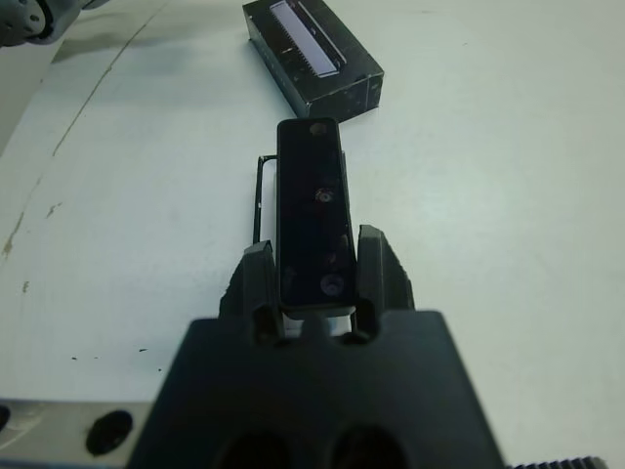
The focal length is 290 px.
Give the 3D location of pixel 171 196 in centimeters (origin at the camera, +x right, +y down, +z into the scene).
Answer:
(-9.4, -3.3, 18.0)

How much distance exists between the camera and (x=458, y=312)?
0.481 feet

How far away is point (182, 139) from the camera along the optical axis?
0.20 metres

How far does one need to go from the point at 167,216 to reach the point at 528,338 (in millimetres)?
207

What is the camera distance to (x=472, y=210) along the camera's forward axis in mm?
168

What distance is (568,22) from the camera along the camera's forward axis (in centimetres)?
22.9

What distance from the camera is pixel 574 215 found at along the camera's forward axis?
0.538ft

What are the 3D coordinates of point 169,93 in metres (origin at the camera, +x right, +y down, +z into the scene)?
(-0.113, -0.117, 0.214)

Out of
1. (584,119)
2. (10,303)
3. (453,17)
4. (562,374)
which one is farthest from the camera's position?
(453,17)

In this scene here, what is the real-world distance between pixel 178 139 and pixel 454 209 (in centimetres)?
18.4

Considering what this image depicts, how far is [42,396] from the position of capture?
0.14 m

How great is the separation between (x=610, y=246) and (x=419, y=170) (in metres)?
0.11

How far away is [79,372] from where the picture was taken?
143mm

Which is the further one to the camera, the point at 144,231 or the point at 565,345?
the point at 144,231

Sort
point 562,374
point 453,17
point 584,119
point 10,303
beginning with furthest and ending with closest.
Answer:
point 453,17 → point 584,119 → point 10,303 → point 562,374

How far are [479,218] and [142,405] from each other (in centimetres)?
20.0

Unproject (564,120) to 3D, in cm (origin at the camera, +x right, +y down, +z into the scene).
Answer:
(16.2, -8.7, 19.0)

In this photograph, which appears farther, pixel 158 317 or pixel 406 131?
pixel 406 131

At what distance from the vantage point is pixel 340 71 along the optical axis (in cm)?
17.8

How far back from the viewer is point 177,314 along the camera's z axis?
153 mm

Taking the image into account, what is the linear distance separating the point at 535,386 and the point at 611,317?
0.06 m

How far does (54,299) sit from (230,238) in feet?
0.33

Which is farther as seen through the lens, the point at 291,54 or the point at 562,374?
the point at 291,54
